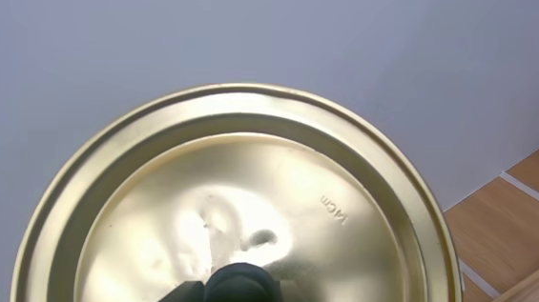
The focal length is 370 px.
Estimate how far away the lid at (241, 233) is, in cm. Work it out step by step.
True size ≈ 15.5 cm
Edge pixels: (30, 221), (451, 245)
Apparent size = √((451 - 30)² + (245 - 221)²) = 422 px
Depth = focal length × true size / apparent size = 370 × 15.5 / 422 = 13.6 cm
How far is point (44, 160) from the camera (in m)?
0.26
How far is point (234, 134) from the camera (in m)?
0.15
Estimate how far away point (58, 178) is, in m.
0.14
